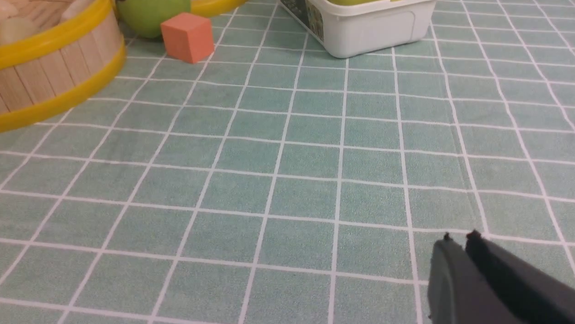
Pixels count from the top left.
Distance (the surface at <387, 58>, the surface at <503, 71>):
116 mm
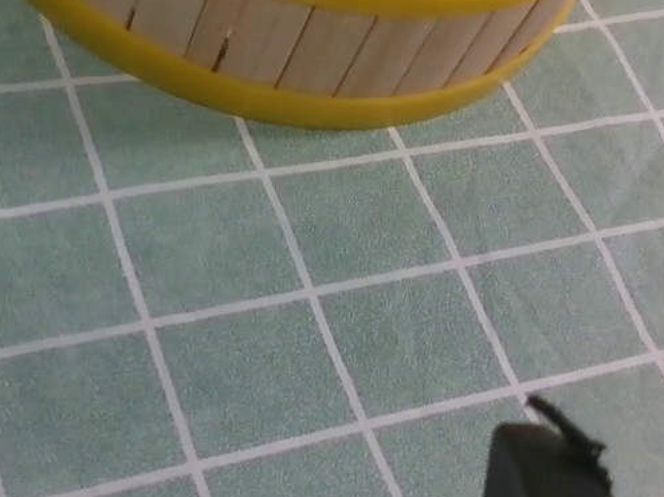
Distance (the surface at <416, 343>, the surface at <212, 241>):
62 mm
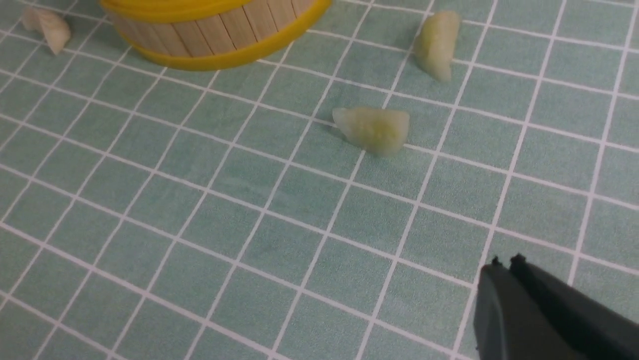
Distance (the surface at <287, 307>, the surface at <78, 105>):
264 mm
